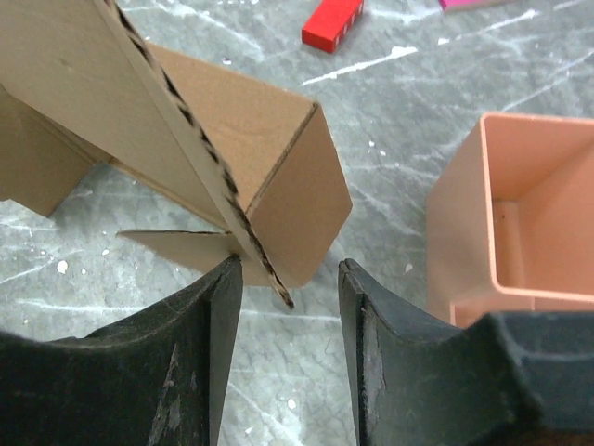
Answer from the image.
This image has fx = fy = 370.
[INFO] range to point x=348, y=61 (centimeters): 29.3
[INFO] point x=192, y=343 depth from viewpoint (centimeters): 8.6
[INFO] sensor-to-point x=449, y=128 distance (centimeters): 26.9
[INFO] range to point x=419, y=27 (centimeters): 30.4
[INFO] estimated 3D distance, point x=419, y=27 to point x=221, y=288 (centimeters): 29.3
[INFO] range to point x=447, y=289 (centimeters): 19.1
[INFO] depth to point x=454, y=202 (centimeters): 19.3
